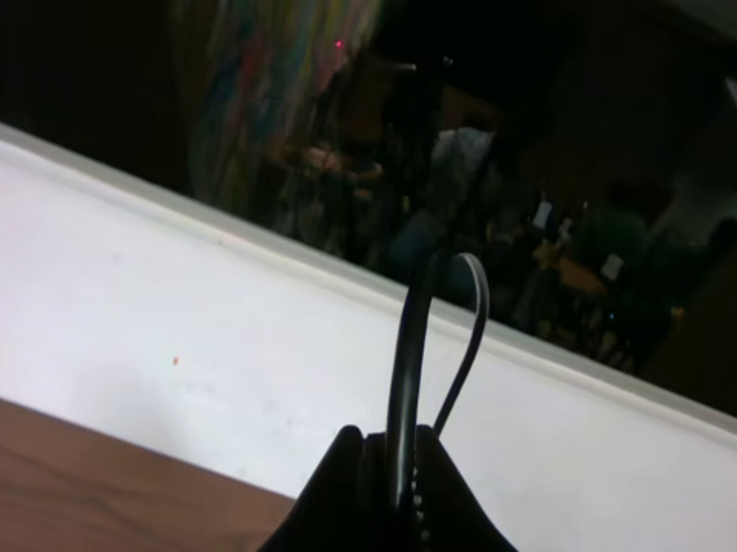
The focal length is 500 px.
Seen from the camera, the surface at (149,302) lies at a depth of 66.9 cm.
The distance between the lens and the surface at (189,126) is 65.7 cm.
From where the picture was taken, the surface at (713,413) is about 70.5 cm away.
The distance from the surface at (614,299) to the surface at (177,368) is 62.9 cm.
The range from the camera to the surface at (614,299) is 70.4 cm.
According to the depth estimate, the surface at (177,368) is 70.4 cm from the camera.
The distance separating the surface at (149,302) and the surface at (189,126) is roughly 23.8 cm.
